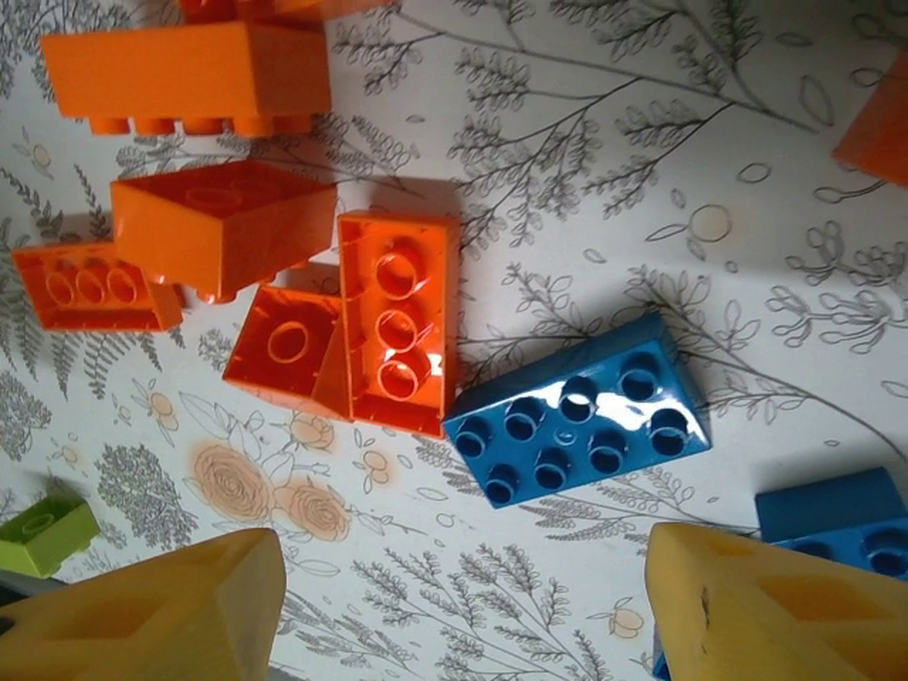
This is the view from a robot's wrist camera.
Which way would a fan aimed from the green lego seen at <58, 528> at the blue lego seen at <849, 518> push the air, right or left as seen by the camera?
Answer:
Right
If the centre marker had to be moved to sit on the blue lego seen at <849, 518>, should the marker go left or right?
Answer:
Right
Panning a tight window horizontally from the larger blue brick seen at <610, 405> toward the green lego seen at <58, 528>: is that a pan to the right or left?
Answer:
Left
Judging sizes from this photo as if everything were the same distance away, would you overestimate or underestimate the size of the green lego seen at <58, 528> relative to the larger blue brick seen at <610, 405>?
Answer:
Underestimate
